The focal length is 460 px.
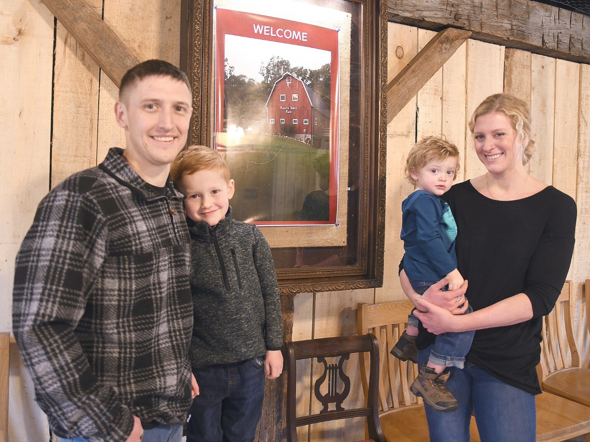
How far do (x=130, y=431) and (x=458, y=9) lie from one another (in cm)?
203

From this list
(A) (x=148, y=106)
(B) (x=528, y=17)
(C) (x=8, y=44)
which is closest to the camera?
(A) (x=148, y=106)

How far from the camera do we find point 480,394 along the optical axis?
127 centimetres

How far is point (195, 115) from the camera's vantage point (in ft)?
4.49

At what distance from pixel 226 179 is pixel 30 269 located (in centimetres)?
52

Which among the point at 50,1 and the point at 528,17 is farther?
the point at 528,17

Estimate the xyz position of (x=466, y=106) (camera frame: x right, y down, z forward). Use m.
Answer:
(0.79, -0.53, 2.11)

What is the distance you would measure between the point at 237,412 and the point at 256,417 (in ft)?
0.22

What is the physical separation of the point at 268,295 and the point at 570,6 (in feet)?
7.38

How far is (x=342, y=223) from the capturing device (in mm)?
1636

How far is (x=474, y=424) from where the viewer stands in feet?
5.82

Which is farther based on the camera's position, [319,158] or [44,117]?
[319,158]

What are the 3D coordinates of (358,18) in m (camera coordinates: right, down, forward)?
(0.22, -0.72, 1.62)

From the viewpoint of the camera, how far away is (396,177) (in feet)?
6.44

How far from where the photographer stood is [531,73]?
232cm

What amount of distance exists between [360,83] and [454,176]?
489 millimetres

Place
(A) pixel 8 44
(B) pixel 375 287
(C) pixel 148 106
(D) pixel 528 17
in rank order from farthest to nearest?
1. (D) pixel 528 17
2. (B) pixel 375 287
3. (A) pixel 8 44
4. (C) pixel 148 106

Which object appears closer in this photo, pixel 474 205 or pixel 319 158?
pixel 474 205

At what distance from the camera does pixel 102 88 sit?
1423mm

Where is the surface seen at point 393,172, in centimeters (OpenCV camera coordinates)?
(42, -21, 196)

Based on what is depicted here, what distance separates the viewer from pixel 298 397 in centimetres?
179

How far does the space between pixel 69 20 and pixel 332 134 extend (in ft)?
2.90

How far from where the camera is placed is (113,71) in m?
1.38
